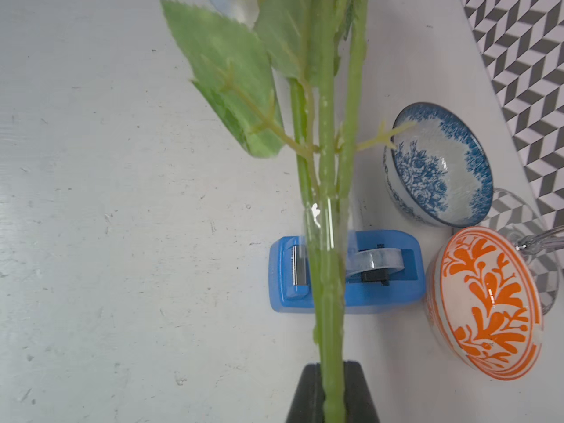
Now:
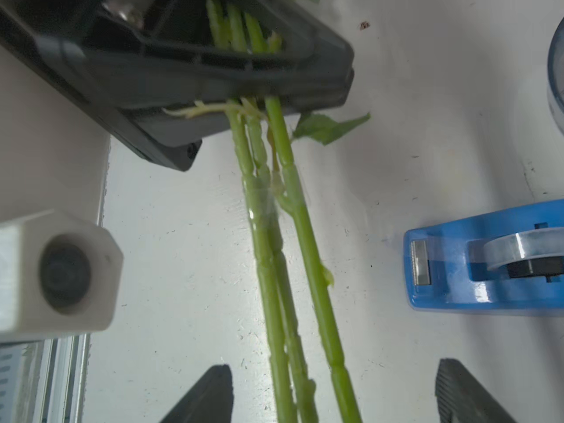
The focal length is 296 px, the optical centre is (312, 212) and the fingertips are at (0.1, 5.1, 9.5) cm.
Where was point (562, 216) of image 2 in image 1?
[390, 241]
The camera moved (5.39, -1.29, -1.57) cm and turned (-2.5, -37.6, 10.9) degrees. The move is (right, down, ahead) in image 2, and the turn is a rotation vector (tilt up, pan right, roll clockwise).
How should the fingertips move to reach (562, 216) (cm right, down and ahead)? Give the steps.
In image 1: (390, 241)
Lens distortion: small
Without the rotation = (390, 241) rotated by (2.5, 37.6, -10.9) degrees = (700, 190)
Disparity in x = 700 - 562 = 138 px
Pixels from centre = 700 - 312 = 388 px
Depth = (focal length * move right - pixels from centre * move ahead) / disparity = (296 * 5.39 - 388 * (-1.57)) / 138 = (1595.44 - (-609.16)) / 138 = 2204.6 / 138 = 16.0 cm
Right of the camera = (x - centre x) * depth / focal length = (562 - 312) * 16.0 / 296 = 13.5 cm
Down from the camera = (y - centre y) * depth / focal length = (216 - 212) * 16.0 / 296 = 0.2 cm
From the fingertips = (right, down, depth) - fingertips = (13.5, 0.2, 16.0) - (0.1, 5.1, 9.5) = (13.4, -4.9, 6.5) cm
Is that point where the fingertips would close? no
